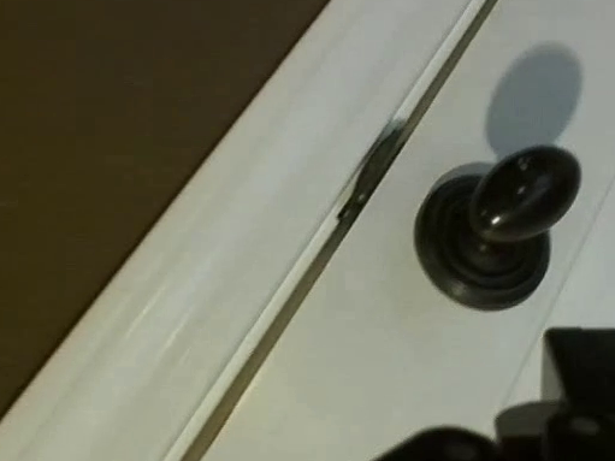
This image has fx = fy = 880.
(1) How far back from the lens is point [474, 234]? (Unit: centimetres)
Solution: 38.9 centimetres
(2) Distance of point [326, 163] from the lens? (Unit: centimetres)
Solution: 41.7 centimetres
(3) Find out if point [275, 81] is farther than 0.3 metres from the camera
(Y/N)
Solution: Y
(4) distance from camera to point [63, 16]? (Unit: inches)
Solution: 16.8 inches
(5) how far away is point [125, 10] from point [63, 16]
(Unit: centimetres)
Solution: 2.8 centimetres
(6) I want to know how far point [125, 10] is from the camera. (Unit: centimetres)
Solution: 43.5 centimetres
